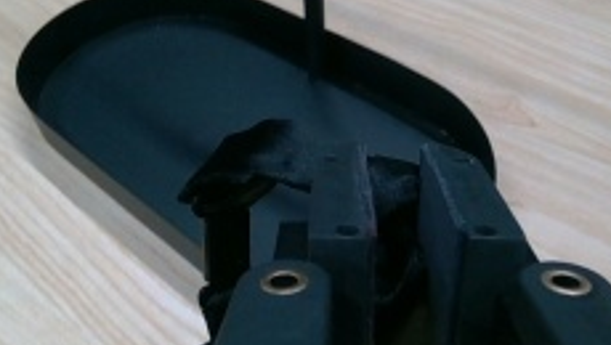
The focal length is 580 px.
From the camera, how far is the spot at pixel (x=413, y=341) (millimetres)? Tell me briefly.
99mm, roughly.

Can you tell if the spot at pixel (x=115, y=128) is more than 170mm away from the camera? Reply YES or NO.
YES

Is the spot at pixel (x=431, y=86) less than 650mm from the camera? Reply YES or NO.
YES

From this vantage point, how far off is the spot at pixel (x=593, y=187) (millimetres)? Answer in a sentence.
The spot at pixel (x=593, y=187) sits about 296mm away.

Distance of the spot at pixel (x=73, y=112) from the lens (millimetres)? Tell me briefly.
About 356mm from the camera.

